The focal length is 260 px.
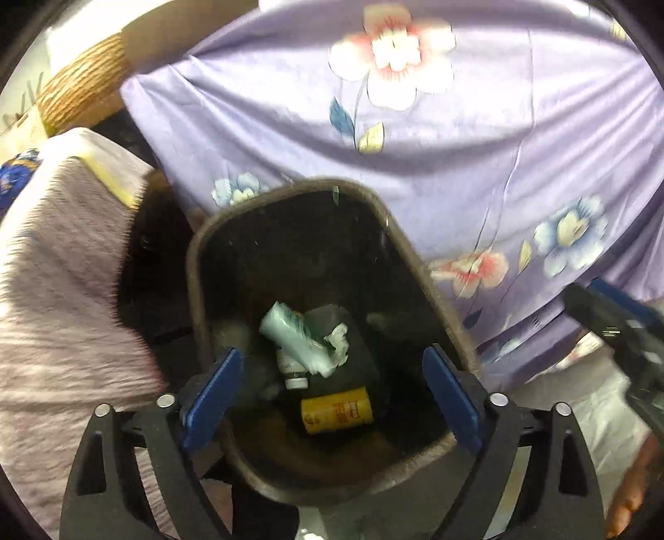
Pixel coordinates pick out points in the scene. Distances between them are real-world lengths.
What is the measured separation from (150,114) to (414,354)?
53.9 centimetres

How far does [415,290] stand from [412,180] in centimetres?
19.8

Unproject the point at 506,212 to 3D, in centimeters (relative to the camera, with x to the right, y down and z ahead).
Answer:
(23.7, -9.1, 28.0)

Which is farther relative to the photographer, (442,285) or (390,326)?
(442,285)

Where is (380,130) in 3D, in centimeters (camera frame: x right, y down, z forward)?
(6.0, -18.9, 28.2)

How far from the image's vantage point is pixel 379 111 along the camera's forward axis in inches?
10.58

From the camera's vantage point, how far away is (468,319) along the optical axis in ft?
1.424

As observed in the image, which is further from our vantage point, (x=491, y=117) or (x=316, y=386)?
(x=316, y=386)

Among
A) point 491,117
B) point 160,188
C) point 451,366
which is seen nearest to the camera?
point 451,366

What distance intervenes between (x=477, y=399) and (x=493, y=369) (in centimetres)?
49.2

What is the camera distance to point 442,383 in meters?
0.088

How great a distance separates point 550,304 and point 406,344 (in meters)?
0.269

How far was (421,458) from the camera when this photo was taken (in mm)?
139

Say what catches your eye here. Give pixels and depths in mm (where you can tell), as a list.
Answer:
- carton [297,340]: 409 mm
- small bottle [292,369]: 418 mm
- dark trash bin [207,332]: 196 mm
- striped pinkish cover [54,290]
- yellow can [336,408]: 375 mm

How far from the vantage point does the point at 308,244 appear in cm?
34.6

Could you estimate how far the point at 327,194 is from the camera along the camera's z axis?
284 mm

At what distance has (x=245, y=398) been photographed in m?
0.229

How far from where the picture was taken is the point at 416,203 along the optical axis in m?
0.366
